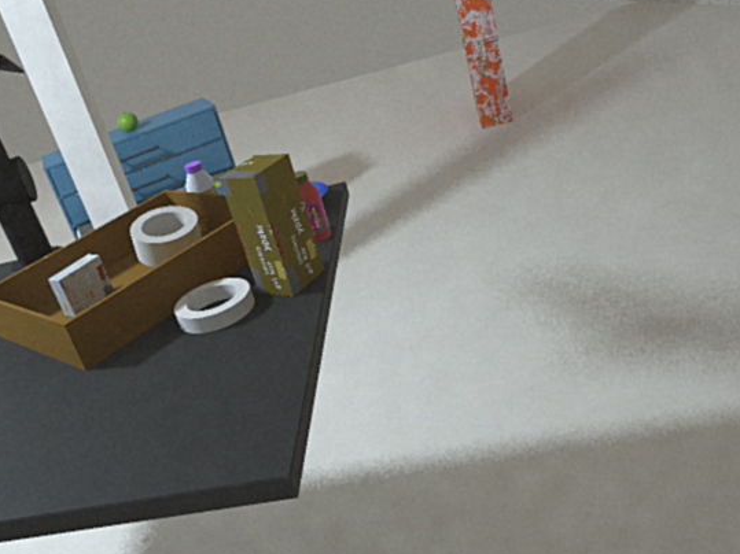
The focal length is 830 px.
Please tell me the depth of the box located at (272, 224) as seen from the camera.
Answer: Approximately 1.12 m
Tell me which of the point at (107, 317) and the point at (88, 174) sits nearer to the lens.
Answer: The point at (107, 317)
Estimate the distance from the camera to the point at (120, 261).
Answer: Approximately 1.47 m
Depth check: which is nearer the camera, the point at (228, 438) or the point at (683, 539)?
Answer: The point at (228, 438)
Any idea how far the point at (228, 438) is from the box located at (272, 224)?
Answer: Approximately 0.34 m
